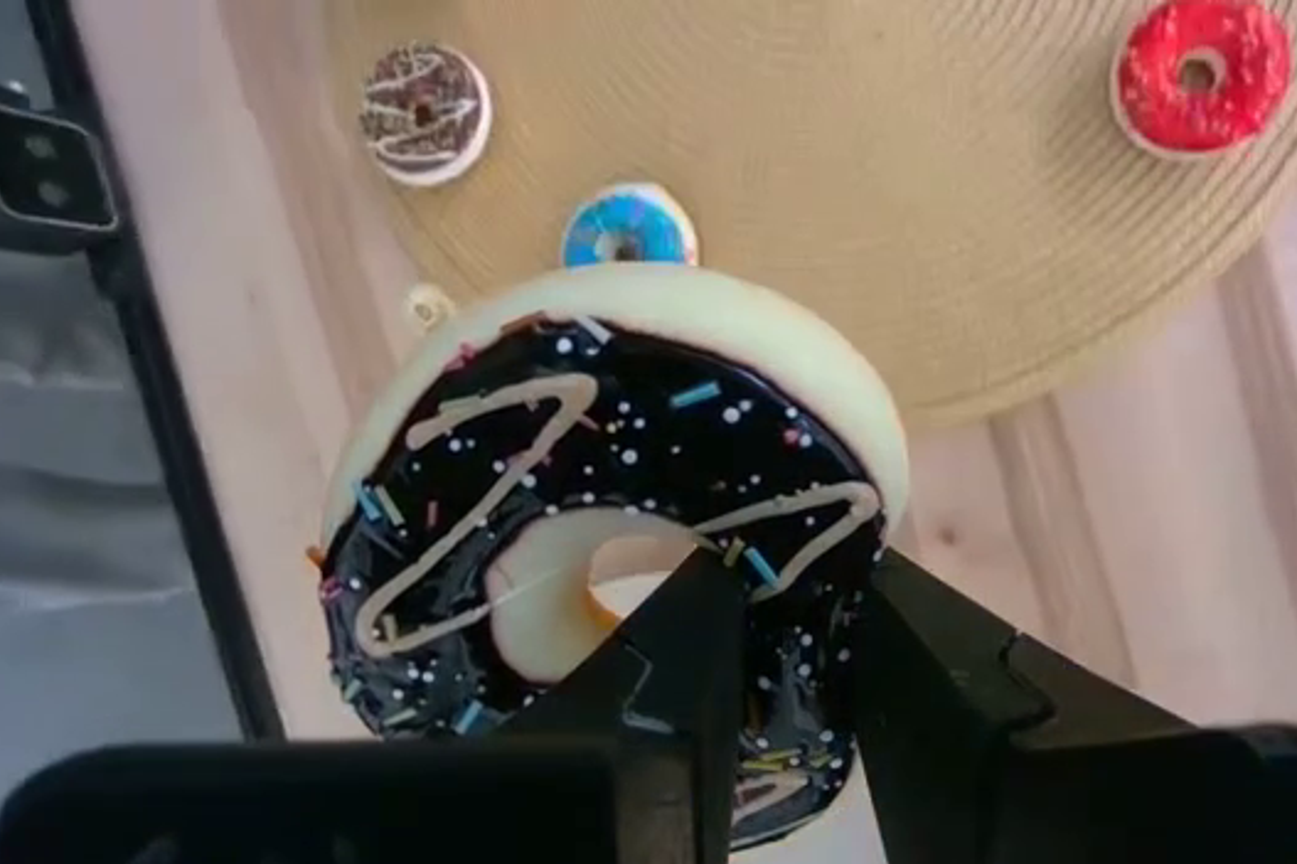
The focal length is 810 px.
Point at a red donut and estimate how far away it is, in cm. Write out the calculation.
Pixel: (1202, 75)
Endpoints: (1113, 78), (1288, 78)
Size in the image = 1288 - 1113 = 175 px
Real size ≈ 4.8 cm
Depth = focal length * real size / size in the image = 810 * 4.8 / 175 = 22.2 cm
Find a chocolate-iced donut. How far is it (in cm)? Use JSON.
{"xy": [643, 402], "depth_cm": 8.5}
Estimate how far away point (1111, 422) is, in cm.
27.0
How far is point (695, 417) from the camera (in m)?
0.086
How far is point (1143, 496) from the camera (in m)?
0.270
